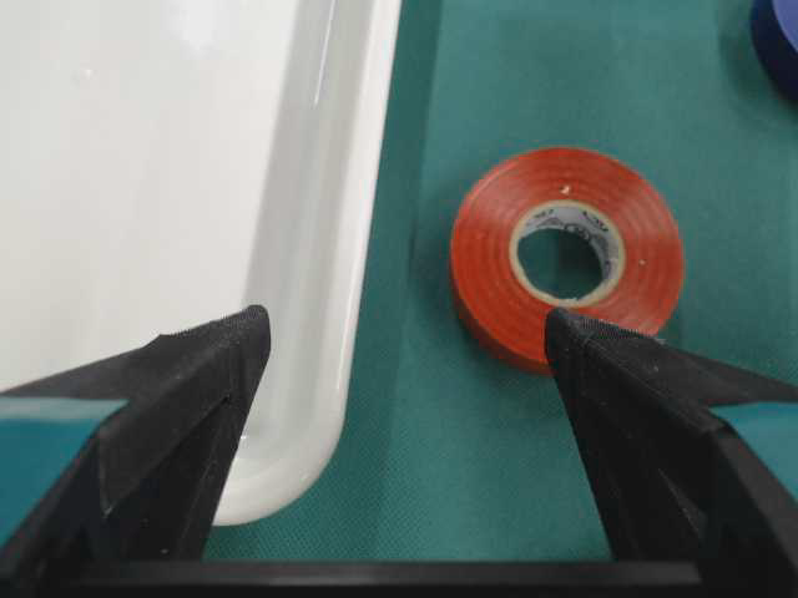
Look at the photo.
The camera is 25.2 cm above the work surface.
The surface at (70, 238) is 0.0 cm above the work surface.
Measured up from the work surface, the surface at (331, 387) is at 4.1 cm.
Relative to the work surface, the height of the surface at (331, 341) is 4.1 cm.
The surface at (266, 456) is 3.2 cm above the work surface.
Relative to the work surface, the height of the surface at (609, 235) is 1.6 cm.
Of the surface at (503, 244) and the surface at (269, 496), the surface at (269, 496) is higher.
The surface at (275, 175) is 0.0 cm above the work surface.
